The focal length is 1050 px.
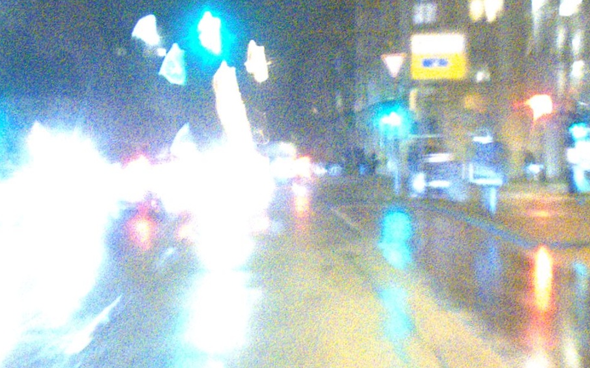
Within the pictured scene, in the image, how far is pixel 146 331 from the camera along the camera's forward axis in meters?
9.02

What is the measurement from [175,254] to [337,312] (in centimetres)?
667

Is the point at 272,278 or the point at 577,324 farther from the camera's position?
the point at 272,278

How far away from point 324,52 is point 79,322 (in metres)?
27.0

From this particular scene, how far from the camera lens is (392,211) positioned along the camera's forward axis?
2940 centimetres

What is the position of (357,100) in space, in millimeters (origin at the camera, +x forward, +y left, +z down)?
(29431, -1760, -2228)

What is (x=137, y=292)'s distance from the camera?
37.8 feet

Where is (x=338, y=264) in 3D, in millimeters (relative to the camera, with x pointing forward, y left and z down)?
(14664, -608, 1064)

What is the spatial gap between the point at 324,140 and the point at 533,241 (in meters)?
19.3

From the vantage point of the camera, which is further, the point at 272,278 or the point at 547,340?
the point at 272,278

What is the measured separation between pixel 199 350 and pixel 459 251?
21365mm

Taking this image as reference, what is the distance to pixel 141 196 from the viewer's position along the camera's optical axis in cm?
2734

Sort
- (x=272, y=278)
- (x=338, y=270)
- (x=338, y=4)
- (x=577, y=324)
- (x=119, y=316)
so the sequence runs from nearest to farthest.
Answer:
(x=577, y=324)
(x=119, y=316)
(x=272, y=278)
(x=338, y=270)
(x=338, y=4)

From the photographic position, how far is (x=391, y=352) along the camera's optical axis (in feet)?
25.9

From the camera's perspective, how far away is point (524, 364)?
744cm

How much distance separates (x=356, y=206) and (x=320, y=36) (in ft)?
27.2

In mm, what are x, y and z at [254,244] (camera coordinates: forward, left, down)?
(17453, 664, 958)

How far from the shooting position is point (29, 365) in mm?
7479

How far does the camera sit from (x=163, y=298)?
11.1 metres

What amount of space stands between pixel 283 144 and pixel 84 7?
28.2ft

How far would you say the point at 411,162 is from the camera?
34.8 metres

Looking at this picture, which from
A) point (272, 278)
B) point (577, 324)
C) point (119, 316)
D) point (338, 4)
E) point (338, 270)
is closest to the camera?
point (577, 324)

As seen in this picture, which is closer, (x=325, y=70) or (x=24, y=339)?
(x=24, y=339)
